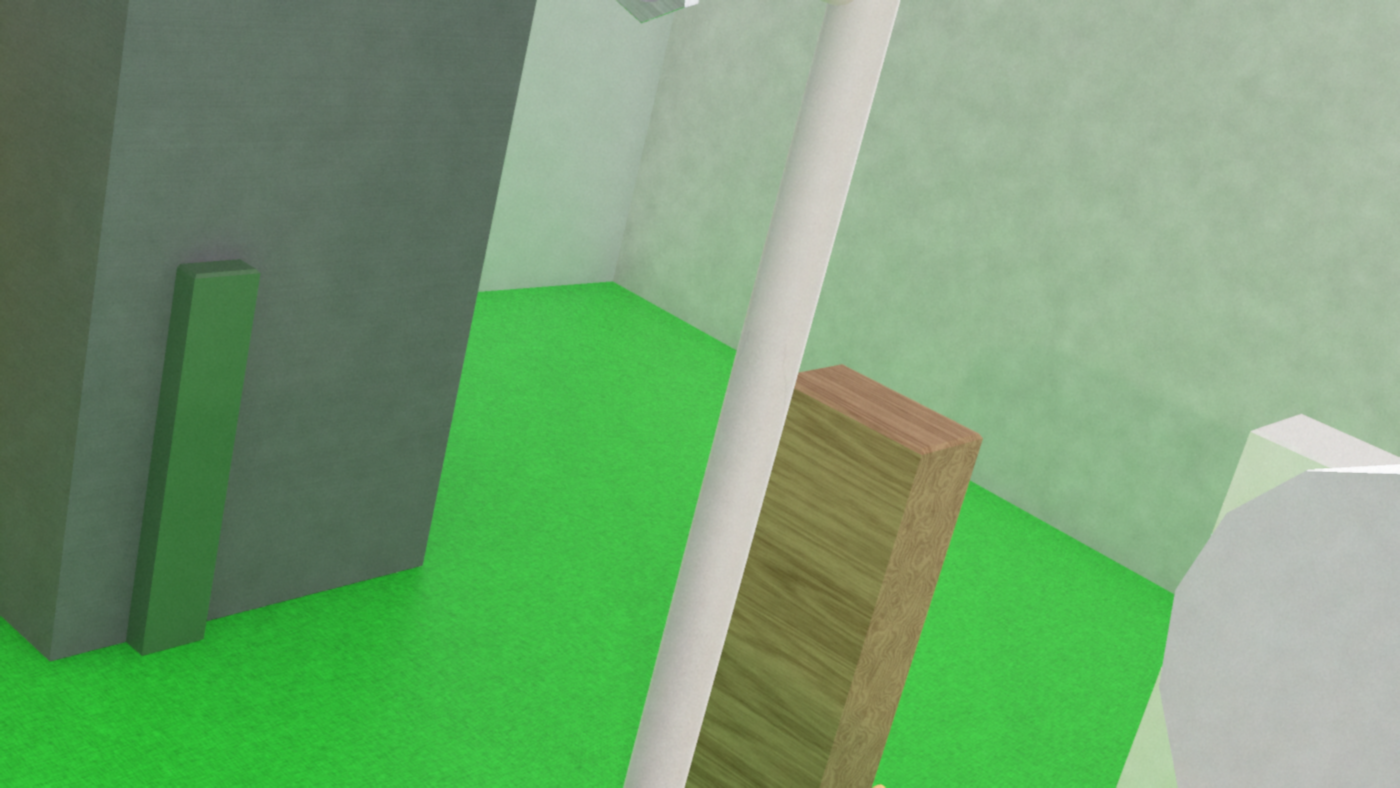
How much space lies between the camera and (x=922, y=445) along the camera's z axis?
156.4 centimetres

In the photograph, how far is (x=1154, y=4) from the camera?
9.925 feet

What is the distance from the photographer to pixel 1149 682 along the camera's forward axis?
109.04 inches

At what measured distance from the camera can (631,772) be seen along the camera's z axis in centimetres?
28.8

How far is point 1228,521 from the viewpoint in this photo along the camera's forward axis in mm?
384

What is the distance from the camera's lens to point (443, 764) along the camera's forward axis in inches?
83.50

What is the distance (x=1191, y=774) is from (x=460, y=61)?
1933 millimetres

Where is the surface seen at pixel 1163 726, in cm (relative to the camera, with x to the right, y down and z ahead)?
(50.8, 36.4, 194.2)

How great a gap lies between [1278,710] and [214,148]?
1.786m

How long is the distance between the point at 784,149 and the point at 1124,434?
3.093 ft

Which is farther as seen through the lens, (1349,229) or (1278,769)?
(1349,229)

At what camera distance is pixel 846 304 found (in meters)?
3.553

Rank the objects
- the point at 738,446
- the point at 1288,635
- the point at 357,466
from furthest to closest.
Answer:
the point at 357,466, the point at 1288,635, the point at 738,446

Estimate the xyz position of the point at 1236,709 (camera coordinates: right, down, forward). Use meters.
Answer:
(0.116, 0.068, 0.383)

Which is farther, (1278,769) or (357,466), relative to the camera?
(357,466)

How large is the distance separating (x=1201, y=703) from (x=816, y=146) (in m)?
0.200

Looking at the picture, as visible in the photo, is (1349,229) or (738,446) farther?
(1349,229)

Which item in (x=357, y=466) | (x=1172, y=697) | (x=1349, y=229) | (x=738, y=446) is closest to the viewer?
(x=738, y=446)

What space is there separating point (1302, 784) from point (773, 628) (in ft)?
4.355

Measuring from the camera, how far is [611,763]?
220.7cm

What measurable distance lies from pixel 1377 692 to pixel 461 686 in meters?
2.011

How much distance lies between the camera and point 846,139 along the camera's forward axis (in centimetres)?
24.8

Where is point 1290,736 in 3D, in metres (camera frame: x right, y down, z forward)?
(0.124, 0.072, 0.372)
